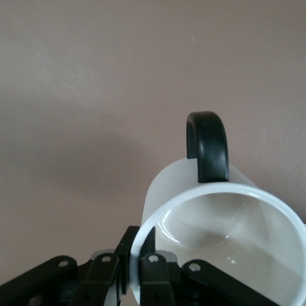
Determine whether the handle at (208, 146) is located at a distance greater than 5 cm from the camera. yes
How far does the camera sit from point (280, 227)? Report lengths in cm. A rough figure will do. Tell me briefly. The estimated depth of point (280, 227) from the camera is 14 cm.
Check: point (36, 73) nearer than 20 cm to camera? no
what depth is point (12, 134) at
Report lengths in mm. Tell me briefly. Point (12, 134) sits 396 mm from the camera.
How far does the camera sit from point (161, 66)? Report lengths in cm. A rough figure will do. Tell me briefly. The camera is separated from point (161, 66) by 38 cm.
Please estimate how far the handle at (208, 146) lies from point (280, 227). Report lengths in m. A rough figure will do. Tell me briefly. A string stretched from the handle at (208, 146) to point (280, 227) would measure 0.07 m.
